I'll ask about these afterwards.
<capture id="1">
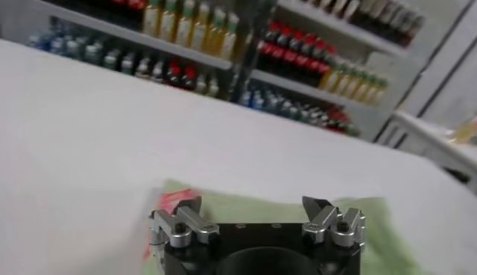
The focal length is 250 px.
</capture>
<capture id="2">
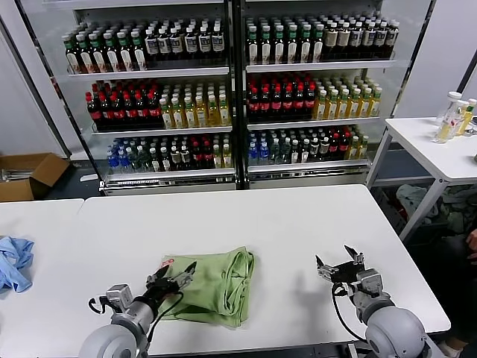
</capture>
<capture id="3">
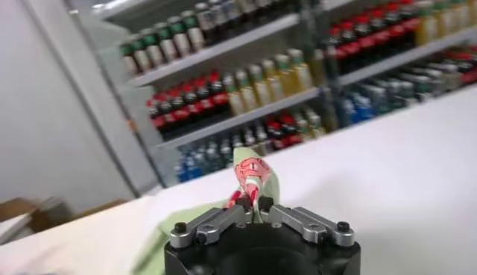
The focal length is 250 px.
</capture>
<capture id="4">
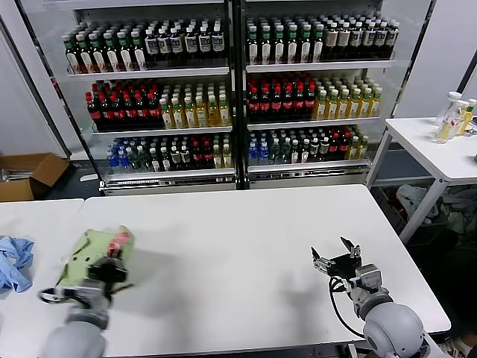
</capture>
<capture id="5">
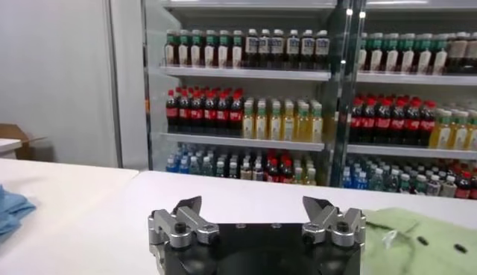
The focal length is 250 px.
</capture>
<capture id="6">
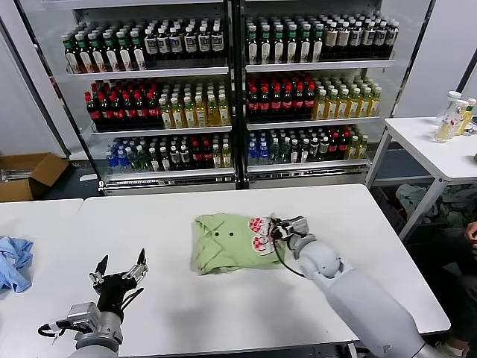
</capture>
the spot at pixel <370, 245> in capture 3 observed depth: 29.3 centimetres
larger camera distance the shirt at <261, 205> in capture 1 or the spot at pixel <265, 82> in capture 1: the spot at pixel <265, 82> in capture 1
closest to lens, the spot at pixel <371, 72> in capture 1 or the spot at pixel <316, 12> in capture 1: the spot at pixel <316, 12> in capture 1
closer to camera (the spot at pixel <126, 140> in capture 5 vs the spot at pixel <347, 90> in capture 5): the spot at pixel <347, 90> in capture 5
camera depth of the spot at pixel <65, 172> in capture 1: 25.8 centimetres
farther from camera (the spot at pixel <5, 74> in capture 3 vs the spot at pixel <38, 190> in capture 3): the spot at pixel <38, 190> in capture 3
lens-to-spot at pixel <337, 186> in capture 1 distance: 44.3 centimetres
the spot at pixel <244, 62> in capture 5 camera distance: 128.7 centimetres
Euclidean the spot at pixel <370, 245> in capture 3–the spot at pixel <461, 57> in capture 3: 141.9 centimetres
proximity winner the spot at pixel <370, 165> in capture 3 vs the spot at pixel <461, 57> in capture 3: the spot at pixel <370, 165> in capture 3
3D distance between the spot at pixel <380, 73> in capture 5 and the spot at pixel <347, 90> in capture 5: 24.4 centimetres
